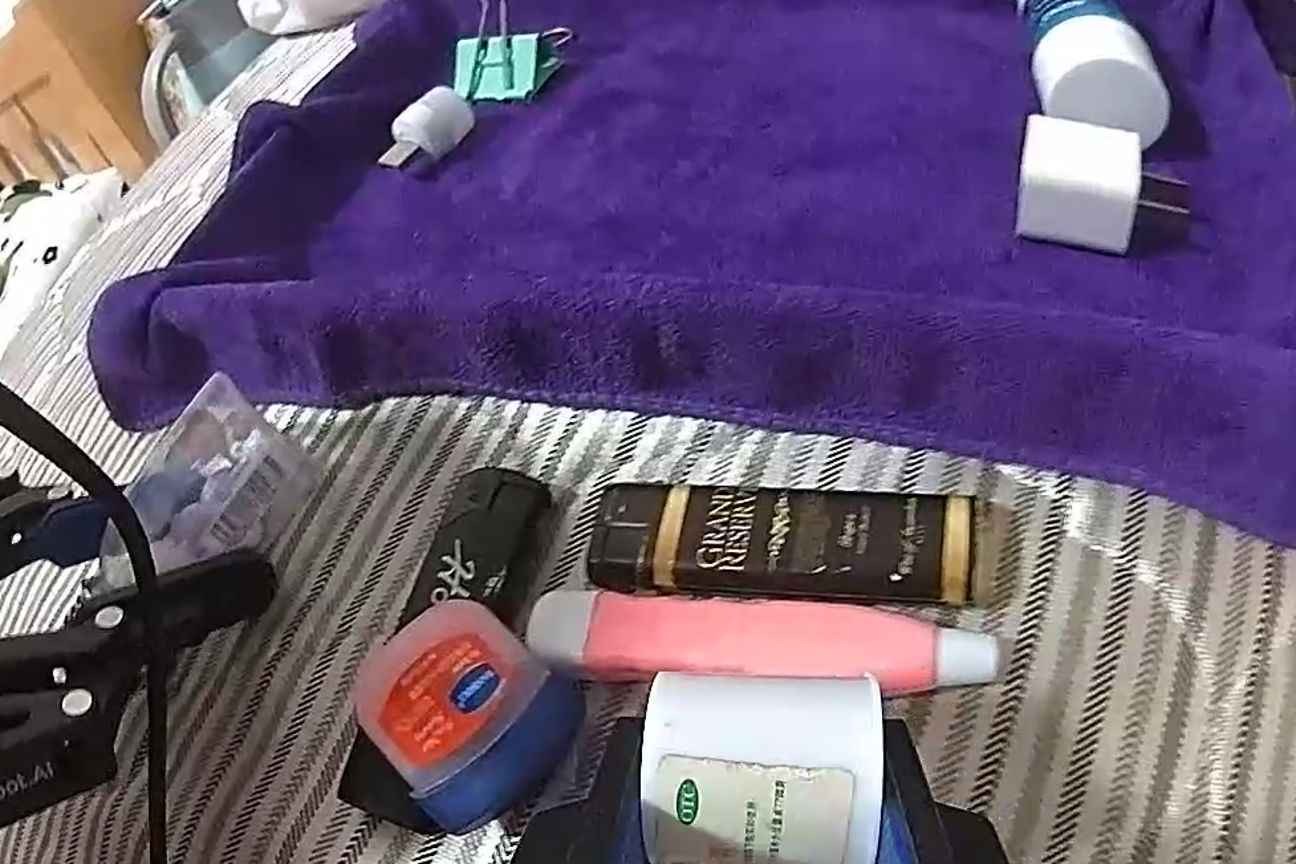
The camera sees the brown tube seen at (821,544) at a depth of 0.152 m.
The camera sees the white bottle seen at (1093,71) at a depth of 0.176 m.
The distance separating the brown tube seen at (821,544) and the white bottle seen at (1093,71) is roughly 0.147 m.
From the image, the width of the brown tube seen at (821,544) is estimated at 0.021 m.
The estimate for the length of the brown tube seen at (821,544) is 0.077 m.
